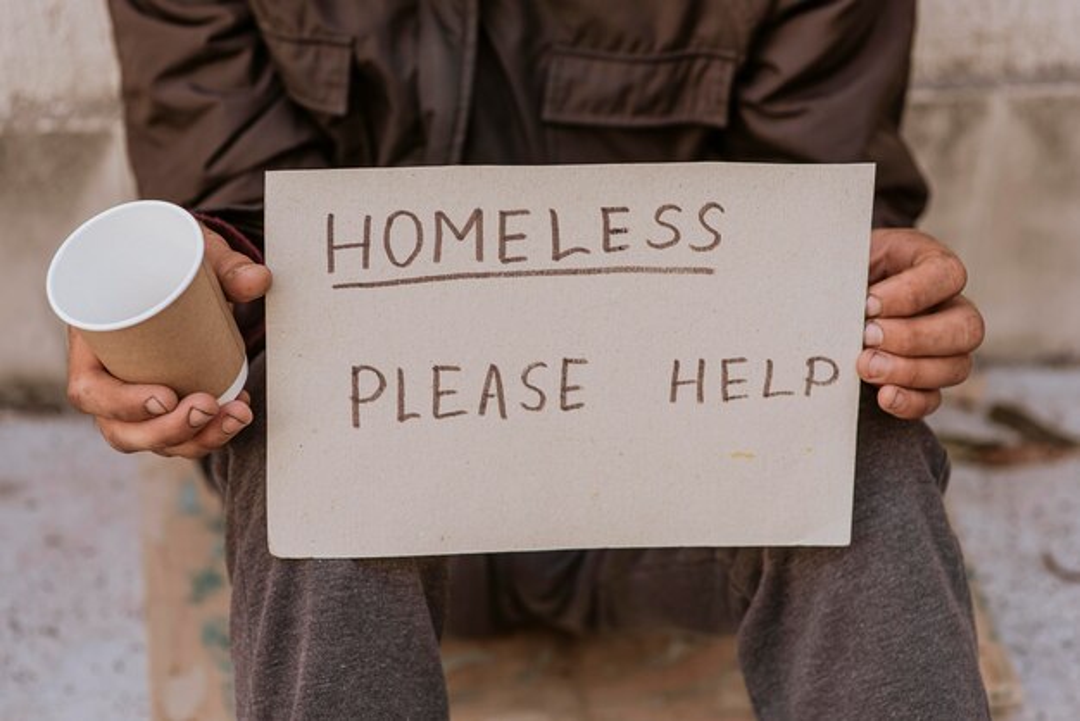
Q: Which is nearest the camera out of the disposable coffee cup at x=149, y=300 and the jacket pocket at x=639, y=88?
A. the jacket pocket B. the disposable coffee cup
A: B. the disposable coffee cup
Q: Which has more distance from the camera: the spot at x=1017, y=95 or the cup rim at x=154, y=307?
A. the spot at x=1017, y=95 B. the cup rim at x=154, y=307
A: A. the spot at x=1017, y=95
Q: If I'm looking through this camera, how far away is the cardboard sign at x=561, y=356?
A. 0.57 m B. 1.14 m C. 0.14 m D. 0.28 m
A: B. 1.14 m
Q: quick q: the spot at x=625, y=287 under 0.9 m from the cam?
A. Yes B. No
A: B. No
Q: How far back from the lens is the spot at x=1067, y=14?
A. 2.40 m B. 1.68 m
A: B. 1.68 m
Q: Please report the distance between the lens and the spot at x=56, y=376.
A. 1.75 m B. 2.81 m
A: A. 1.75 m
